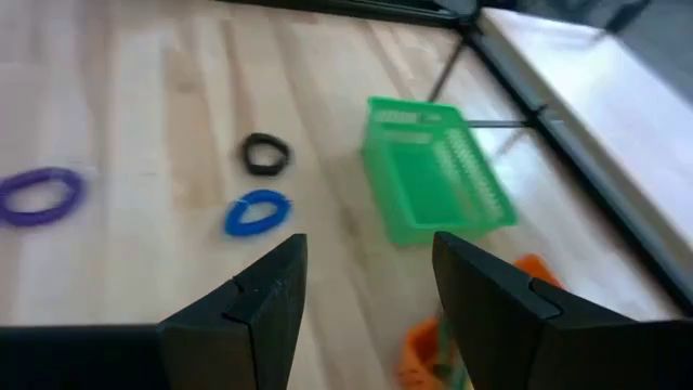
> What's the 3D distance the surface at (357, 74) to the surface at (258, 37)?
approx. 137 millimetres
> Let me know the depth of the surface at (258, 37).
approx. 455 millimetres
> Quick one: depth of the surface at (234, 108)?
approx. 367 millimetres
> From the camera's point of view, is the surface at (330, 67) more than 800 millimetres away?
no
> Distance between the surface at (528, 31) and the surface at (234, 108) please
approx. 306 millimetres
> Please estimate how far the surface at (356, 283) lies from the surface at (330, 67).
approx. 295 millimetres
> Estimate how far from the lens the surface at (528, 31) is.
approx. 344 millimetres
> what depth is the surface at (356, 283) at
approx. 293 millimetres
